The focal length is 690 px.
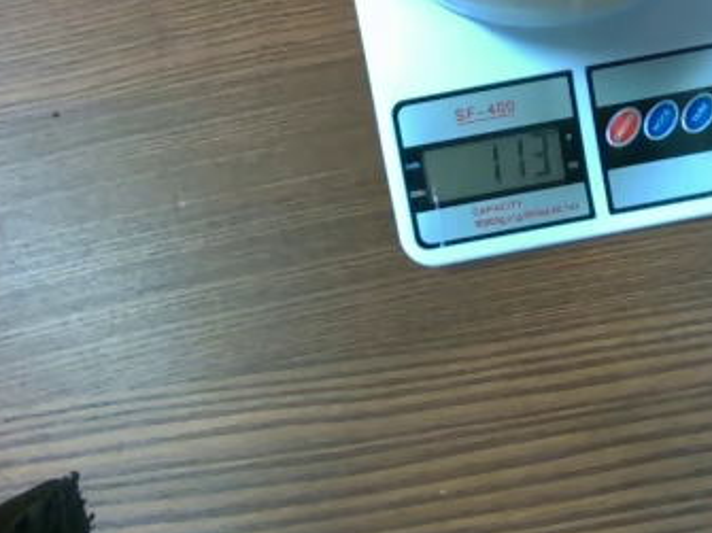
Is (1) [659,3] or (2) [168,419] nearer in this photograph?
(1) [659,3]

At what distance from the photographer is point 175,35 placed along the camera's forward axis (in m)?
0.291

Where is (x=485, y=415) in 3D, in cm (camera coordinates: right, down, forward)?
(5.1, 5.9, 26.8)

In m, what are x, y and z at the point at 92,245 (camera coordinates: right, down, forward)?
(-0.105, -0.008, 0.289)

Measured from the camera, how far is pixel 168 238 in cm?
28.6

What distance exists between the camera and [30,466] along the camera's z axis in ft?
0.941

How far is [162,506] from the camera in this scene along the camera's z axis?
0.918 feet

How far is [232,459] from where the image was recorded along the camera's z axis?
10.94 inches

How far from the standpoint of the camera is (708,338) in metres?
0.259

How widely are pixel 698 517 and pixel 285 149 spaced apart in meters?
0.219

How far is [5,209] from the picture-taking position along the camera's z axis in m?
0.294

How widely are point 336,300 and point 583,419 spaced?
10.8 cm

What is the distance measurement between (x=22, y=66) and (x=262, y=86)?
99 mm

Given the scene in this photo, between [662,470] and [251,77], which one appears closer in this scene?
[662,470]

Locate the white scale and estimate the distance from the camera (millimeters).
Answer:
[596, 130], 250 millimeters

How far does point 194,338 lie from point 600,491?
0.172 meters

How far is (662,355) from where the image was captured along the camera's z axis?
26.1 centimetres
